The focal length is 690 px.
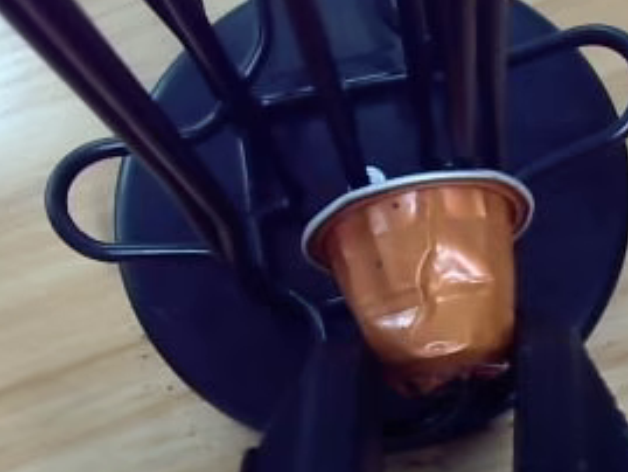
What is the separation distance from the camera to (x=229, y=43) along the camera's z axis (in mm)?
176

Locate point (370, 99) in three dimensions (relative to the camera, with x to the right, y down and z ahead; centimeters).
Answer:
(1.3, -2.9, 16.0)

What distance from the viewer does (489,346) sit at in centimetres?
10.5

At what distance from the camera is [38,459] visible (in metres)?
0.155

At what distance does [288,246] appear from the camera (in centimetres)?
15.0

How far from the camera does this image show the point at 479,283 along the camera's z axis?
10.7 cm

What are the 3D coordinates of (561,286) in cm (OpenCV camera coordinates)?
(5.0, 0.9, 13.6)

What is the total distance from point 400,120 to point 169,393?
7.7 cm

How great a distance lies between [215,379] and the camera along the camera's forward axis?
5.77 inches

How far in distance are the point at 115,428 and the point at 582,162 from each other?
0.115 m

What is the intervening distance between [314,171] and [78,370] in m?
0.068

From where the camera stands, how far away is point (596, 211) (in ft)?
0.461

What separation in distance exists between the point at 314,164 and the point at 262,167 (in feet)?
0.036

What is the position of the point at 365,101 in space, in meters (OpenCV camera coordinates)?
(0.012, -0.029, 0.160)

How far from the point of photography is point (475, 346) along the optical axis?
104 millimetres

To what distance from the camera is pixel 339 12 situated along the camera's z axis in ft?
0.566

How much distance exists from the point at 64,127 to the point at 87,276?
0.127 feet
